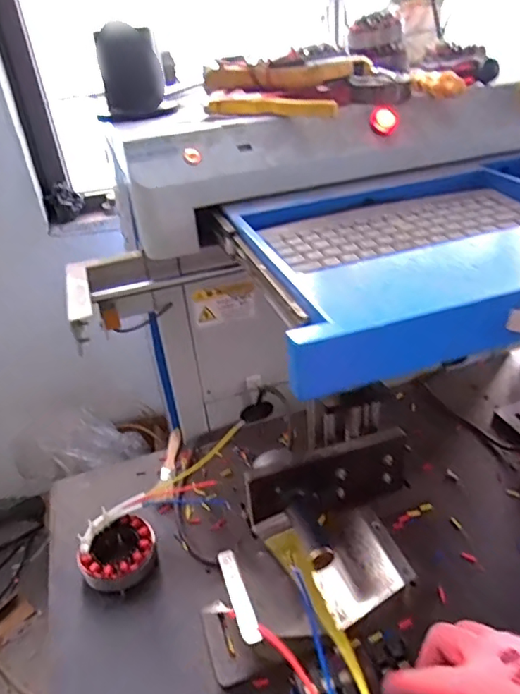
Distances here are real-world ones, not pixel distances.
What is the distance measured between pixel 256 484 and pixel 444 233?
0.326m

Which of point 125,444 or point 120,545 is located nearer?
point 120,545

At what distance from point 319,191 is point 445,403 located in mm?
404

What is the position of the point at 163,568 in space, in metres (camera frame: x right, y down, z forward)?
(-0.115, 0.262, 0.630)

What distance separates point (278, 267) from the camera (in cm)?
45.4

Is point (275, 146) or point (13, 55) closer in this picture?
point (275, 146)

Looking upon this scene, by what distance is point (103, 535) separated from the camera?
2.139ft

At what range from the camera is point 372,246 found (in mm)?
517

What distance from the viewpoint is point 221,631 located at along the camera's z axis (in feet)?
1.798

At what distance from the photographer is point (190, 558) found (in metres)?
0.638

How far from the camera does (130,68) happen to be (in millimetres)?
675

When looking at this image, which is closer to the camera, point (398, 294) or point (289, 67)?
point (398, 294)

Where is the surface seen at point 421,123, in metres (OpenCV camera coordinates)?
(0.196, -0.271, 0.643)

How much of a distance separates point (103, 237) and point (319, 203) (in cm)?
87.3

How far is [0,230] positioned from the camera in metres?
1.288

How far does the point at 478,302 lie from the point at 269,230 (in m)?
0.247

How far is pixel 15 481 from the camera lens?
1601 mm

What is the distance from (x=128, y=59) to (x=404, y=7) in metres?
0.509

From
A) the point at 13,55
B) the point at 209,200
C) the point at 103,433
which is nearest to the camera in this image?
the point at 209,200

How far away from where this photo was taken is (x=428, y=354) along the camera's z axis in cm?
40.5

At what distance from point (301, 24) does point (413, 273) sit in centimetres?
94.2

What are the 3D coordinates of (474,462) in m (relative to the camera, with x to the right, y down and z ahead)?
(0.295, 0.158, 0.729)

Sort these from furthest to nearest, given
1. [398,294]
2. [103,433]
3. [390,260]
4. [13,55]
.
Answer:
[103,433]
[13,55]
[390,260]
[398,294]
